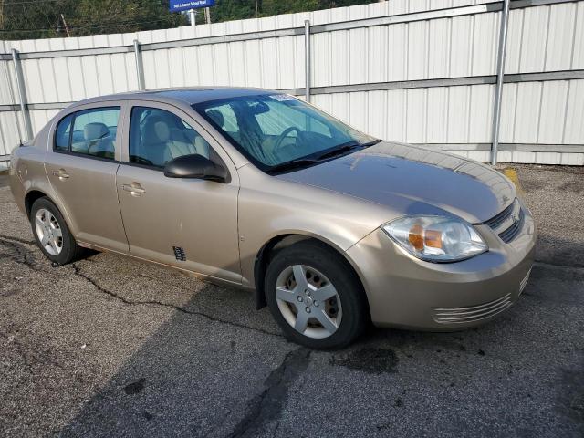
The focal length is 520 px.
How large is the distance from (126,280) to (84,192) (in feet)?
2.78

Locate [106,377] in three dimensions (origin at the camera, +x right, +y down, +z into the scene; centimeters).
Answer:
(-111, 94, 308)

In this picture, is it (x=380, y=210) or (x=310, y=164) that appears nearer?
(x=380, y=210)

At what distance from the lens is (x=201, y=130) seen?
3564 mm

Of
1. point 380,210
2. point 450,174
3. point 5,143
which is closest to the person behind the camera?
point 380,210

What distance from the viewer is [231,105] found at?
3883mm

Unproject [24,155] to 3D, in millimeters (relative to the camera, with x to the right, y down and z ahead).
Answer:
(-2542, -602, 4891)

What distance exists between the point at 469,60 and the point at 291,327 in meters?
6.31

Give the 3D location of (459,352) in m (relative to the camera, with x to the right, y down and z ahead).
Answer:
(1.01, 0.81, 3.11)

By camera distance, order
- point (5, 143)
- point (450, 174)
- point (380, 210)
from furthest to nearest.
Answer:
point (5, 143) → point (450, 174) → point (380, 210)

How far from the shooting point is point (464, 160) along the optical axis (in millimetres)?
3900

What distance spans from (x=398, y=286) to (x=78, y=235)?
306 cm

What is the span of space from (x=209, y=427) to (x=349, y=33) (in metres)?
7.50

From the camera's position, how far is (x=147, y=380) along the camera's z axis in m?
3.01

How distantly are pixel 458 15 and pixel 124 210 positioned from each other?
6.27m

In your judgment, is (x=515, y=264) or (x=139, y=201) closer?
(x=515, y=264)

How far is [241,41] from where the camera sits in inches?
373

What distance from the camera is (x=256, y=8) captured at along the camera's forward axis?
57688mm

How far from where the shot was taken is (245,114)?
385cm

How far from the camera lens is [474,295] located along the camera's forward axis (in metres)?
2.76

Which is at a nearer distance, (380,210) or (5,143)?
(380,210)

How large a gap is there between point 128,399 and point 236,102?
7.35 ft

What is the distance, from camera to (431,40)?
26.7 feet
